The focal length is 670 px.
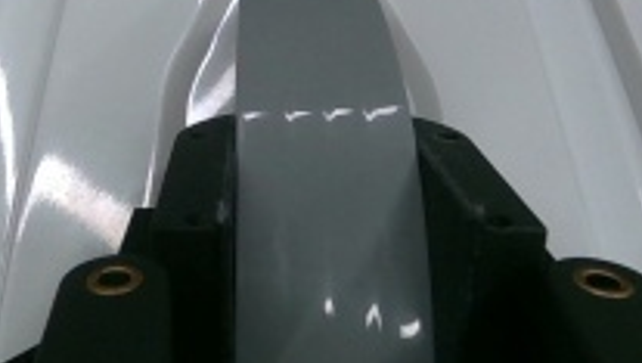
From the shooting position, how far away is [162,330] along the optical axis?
0.204ft

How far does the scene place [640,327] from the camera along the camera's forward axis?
6.7cm

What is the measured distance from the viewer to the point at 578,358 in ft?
0.21

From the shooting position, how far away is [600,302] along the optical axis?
70mm

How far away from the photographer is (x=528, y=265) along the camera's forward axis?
7.6cm

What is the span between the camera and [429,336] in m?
0.08

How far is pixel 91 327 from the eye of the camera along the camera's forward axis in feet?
0.20
